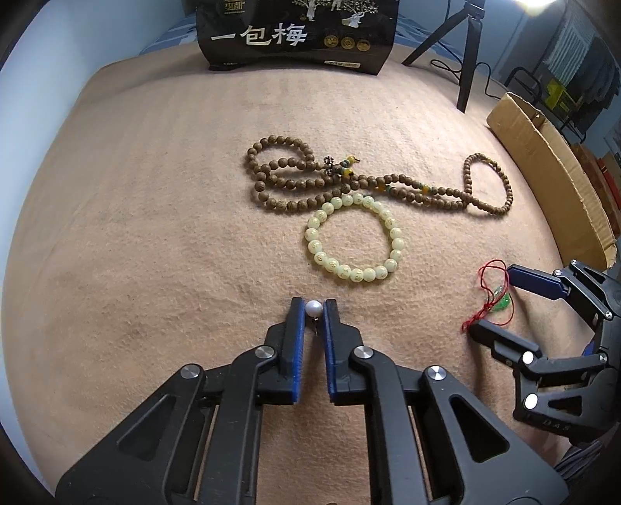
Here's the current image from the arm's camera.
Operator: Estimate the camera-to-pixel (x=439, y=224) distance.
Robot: ~15.5 cm
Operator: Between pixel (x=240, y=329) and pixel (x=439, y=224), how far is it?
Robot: ~14.8 cm
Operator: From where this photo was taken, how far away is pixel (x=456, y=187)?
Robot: ~17.5 cm
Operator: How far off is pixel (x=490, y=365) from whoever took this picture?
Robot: ~11.5 cm
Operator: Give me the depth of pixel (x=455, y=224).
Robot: ~15.7 cm
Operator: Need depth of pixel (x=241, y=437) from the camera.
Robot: ~4.3 cm
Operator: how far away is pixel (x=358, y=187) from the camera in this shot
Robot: ~15.7 cm
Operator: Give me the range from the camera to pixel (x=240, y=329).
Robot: ~11.5 cm
